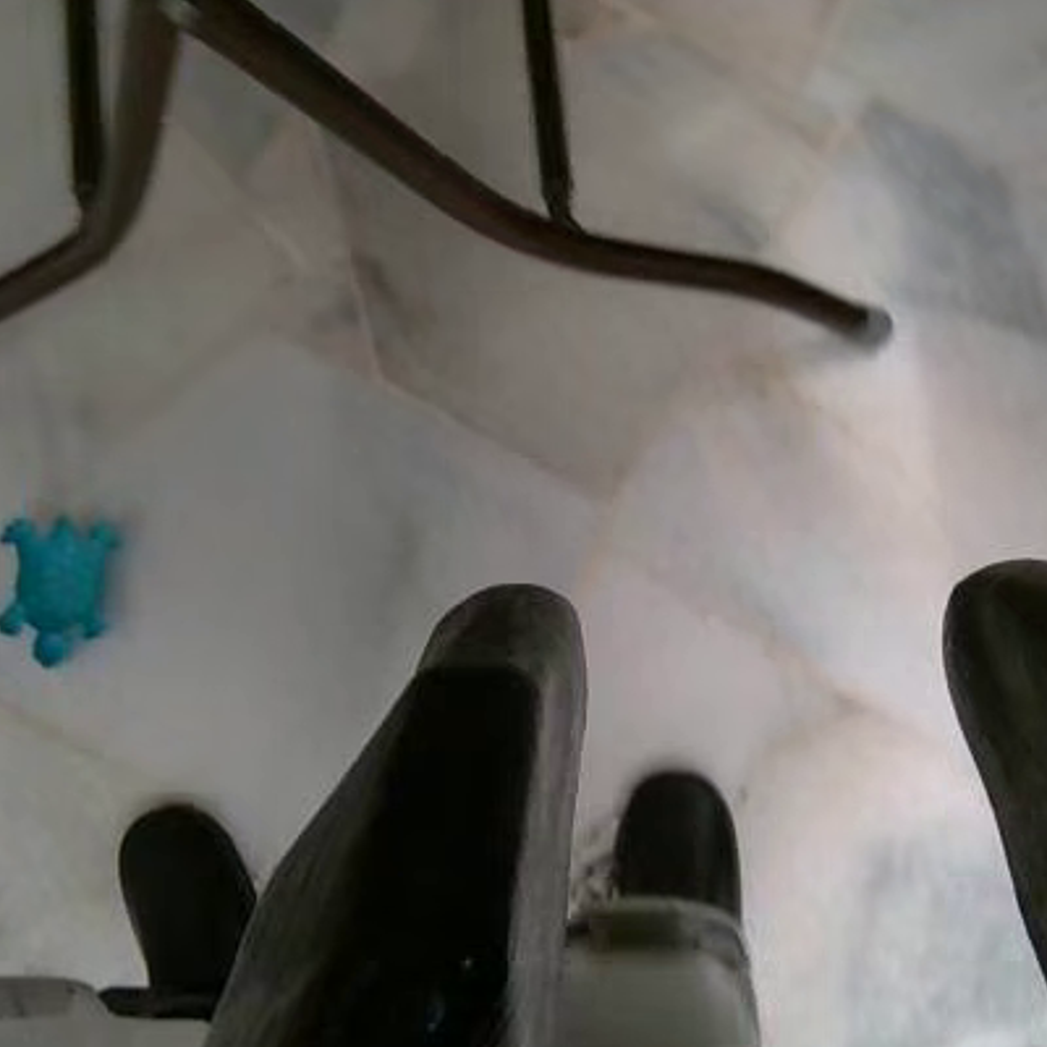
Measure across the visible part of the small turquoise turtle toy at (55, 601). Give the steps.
Actual size ≈ 9.3 cm
Endpoints: (52, 666), (61, 517)
Size in the image = √((61 - 52)² + (666 - 517)²) = 149 px
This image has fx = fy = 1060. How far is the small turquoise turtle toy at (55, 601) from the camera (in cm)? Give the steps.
Depth = focal length × actual size / size in the image = 1060 × 9.3 / 149 = 66.2 cm
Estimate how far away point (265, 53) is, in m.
0.382
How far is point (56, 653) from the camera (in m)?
0.649
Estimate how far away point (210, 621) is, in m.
0.660
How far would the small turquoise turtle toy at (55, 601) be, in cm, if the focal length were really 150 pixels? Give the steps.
Depth = focal length × actual size / size in the image = 150 × 9.3 / 149 = 9.4 cm
